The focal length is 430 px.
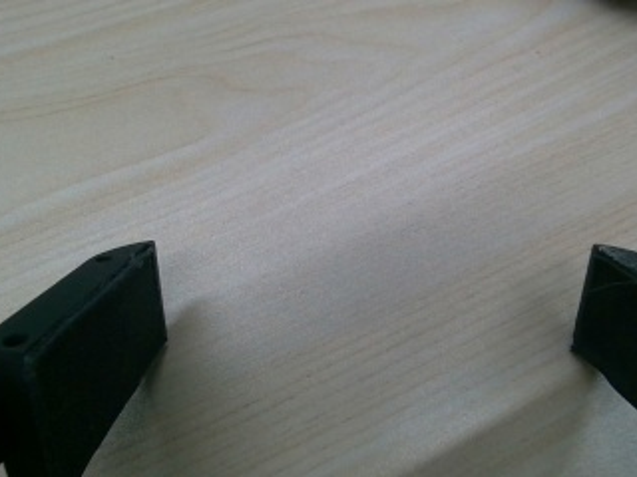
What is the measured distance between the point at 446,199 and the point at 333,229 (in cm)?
3.2

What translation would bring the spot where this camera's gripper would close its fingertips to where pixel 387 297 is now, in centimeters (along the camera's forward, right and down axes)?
(-0.9, 0.4, 0.7)

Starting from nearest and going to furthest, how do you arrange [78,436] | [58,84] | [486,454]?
[78,436] < [486,454] < [58,84]

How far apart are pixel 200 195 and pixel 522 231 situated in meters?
0.086

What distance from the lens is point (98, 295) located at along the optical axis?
0.225 feet

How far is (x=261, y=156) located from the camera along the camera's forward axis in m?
0.124

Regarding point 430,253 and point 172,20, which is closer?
point 430,253

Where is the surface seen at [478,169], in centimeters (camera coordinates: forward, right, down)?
(11.9, 4.5, -1.9)

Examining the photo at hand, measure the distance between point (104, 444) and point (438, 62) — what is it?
138 millimetres

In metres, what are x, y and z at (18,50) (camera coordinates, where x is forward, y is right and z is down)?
(0.146, -0.100, -0.063)

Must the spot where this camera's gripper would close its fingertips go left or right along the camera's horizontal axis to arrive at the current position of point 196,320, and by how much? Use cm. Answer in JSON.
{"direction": "left", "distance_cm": 4.2}

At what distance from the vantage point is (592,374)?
0.095m

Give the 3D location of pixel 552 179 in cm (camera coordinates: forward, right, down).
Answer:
(11.7, 6.4, -1.6)

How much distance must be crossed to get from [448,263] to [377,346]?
28 millimetres

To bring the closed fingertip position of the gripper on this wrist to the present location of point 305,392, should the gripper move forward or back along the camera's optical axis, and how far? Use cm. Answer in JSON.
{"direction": "back", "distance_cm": 1.7}

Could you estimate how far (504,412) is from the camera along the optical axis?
9.2cm

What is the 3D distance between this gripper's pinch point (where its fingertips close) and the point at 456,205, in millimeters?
29

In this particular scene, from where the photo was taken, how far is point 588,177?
11.6 centimetres

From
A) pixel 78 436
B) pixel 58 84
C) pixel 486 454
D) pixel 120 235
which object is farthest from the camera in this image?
pixel 58 84

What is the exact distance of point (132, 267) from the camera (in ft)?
0.253

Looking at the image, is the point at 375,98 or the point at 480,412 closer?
the point at 480,412

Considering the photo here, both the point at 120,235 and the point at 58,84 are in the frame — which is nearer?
the point at 120,235

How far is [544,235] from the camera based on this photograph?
110mm

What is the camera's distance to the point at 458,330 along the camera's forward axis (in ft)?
0.330

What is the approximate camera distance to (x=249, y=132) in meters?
0.127

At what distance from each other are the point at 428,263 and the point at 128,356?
0.070 metres

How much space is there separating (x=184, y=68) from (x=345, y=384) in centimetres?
10.9
